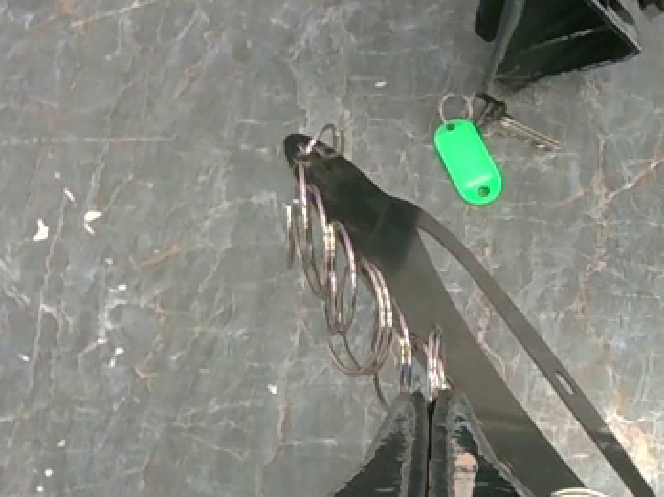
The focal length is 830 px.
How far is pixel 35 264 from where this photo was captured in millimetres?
416

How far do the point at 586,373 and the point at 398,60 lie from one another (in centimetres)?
19.2

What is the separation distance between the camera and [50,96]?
455mm

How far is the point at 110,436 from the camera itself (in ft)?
1.24

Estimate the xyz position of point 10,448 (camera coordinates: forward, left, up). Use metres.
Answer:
(0.381, 0.141, -0.089)

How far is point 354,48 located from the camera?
448mm

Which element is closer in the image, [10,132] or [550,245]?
[550,245]

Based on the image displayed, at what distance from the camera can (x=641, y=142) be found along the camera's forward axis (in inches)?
16.06

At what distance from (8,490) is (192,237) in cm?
13.8

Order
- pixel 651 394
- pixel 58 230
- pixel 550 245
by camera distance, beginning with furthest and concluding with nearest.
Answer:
pixel 58 230 → pixel 550 245 → pixel 651 394

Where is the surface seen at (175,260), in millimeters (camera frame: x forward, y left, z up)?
(409, 73, -7)

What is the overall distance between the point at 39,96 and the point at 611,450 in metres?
0.34

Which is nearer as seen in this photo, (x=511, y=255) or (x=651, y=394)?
(x=651, y=394)

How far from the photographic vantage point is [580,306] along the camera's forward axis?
1.237 ft

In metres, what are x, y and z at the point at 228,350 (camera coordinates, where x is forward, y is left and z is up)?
(0.388, 0.046, -0.048)

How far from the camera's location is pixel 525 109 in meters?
0.42

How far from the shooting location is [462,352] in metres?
0.37

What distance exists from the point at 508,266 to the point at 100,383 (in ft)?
0.64

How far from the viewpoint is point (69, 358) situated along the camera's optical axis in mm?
395

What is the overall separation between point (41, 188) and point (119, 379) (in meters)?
0.11

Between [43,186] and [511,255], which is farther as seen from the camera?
[43,186]

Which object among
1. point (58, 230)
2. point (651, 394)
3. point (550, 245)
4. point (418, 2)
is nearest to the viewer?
point (651, 394)

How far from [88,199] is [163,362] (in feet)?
0.31
